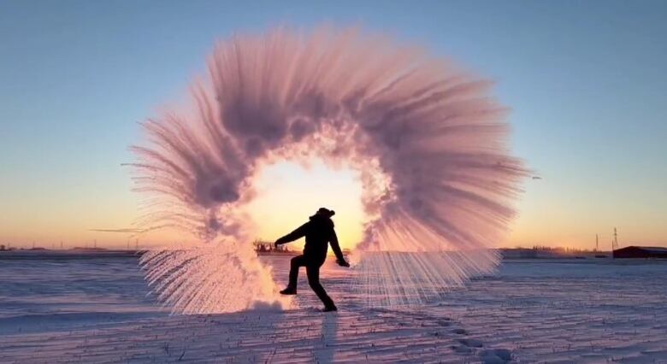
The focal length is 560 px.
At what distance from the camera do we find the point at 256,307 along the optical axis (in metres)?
14.0

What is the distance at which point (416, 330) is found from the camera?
9.97 metres

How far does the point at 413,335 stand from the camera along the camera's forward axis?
9.35 m

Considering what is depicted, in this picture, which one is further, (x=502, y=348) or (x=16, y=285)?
(x=16, y=285)

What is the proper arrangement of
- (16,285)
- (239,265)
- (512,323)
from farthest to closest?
(16,285), (239,265), (512,323)

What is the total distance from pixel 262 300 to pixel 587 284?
18.9 metres

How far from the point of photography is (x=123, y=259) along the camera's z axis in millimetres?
71750

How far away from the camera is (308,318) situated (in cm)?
1162

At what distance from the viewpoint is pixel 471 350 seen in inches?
315

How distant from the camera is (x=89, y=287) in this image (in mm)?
22609

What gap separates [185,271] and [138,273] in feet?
72.2

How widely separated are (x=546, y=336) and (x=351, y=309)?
5369 mm

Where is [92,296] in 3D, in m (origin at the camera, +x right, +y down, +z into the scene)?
(-8.09, 3.84, 18.91)

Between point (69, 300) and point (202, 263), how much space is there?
5.12 m

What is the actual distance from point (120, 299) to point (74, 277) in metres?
13.3

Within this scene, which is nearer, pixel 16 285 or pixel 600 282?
pixel 16 285

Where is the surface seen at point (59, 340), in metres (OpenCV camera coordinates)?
(-4.53, 2.62, 9.30)

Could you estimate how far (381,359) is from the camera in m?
7.42

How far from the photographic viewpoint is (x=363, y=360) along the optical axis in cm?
738

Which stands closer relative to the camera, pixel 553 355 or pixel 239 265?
pixel 553 355

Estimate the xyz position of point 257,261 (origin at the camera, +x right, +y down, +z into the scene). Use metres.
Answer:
(-2.15, 2.27, 15.96)

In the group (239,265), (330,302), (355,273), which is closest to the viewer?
(330,302)

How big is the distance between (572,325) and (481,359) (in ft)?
14.4
